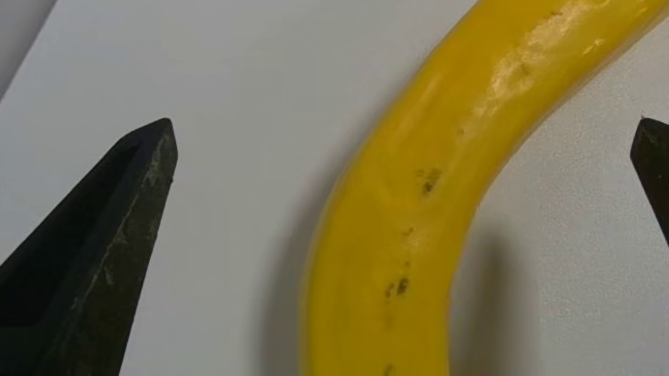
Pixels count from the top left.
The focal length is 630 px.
Q: distance between the point at (225, 133) and the point at (477, 219) (inches)?
3.2 inches
The point at (409, 369) and the point at (656, 349): which is further from the camera?
The point at (656, 349)
depth from camera for the point at (225, 133)
(Unit: inches)
7.8 inches
Need depth of the point at (448, 19) from the camera. (Unit: inches)
7.8 inches
Estimate how far from the lens the point at (464, 302) is. (Unit: inches)
7.0 inches
